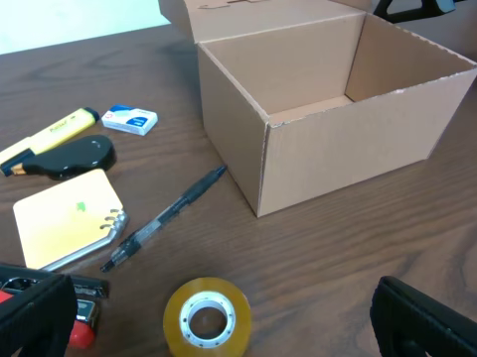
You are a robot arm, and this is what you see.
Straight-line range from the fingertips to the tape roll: 12.6cm.
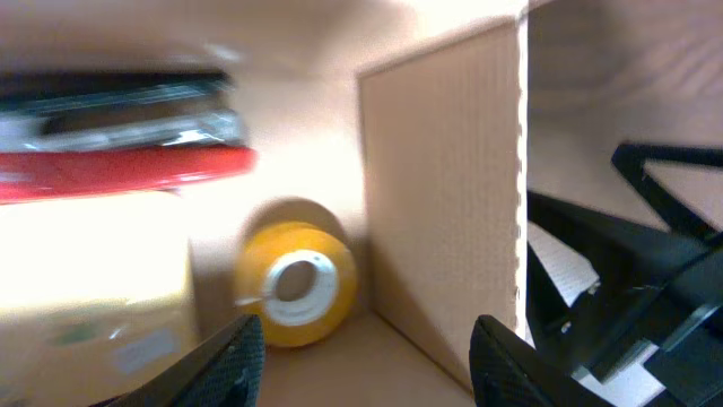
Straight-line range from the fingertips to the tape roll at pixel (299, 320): 9.2cm.
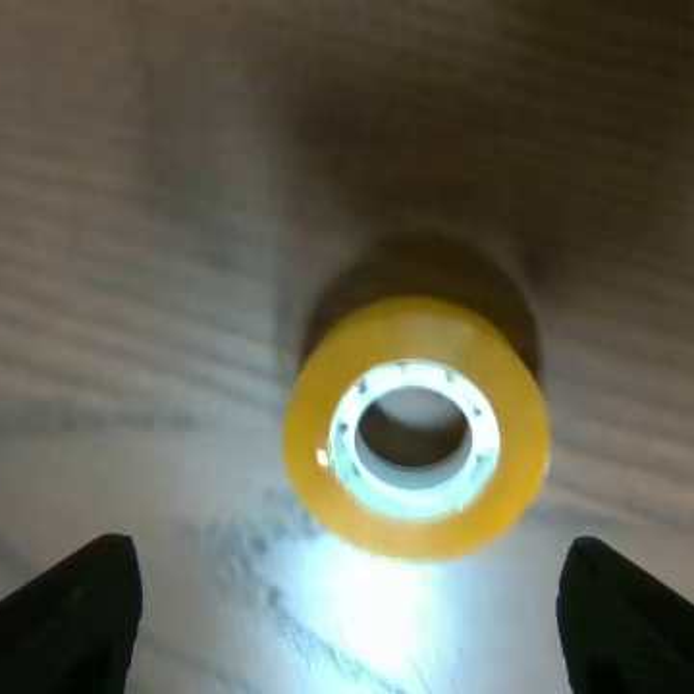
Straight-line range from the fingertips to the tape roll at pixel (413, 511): 4.2cm.
